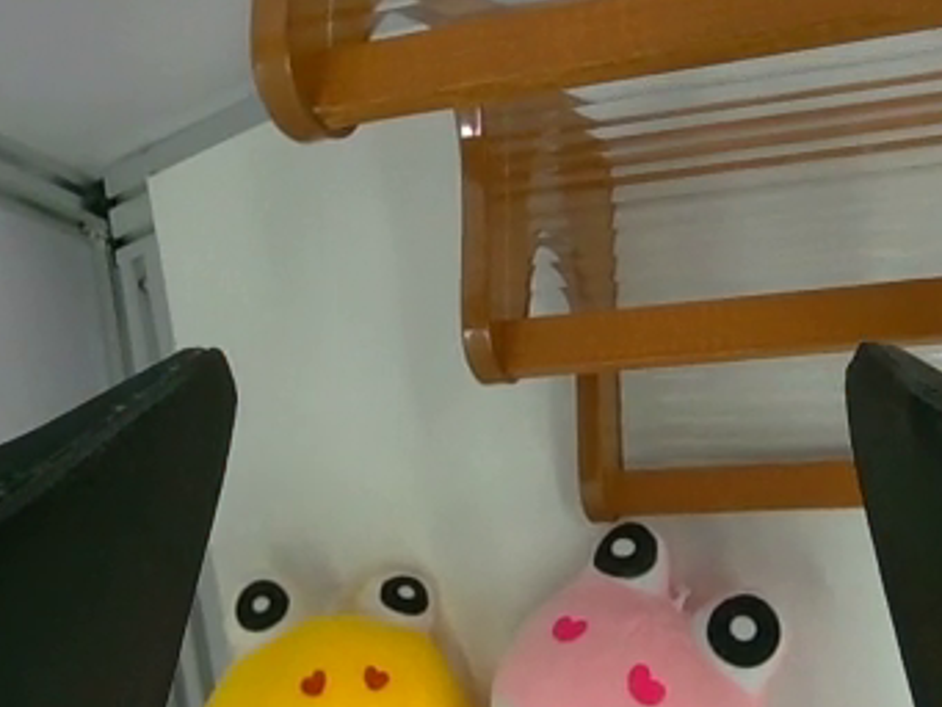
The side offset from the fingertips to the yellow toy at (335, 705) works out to 8.1cm to the left.
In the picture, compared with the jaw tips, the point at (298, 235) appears higher.
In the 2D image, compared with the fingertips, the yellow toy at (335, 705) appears lower.
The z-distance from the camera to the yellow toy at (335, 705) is 44.5cm.
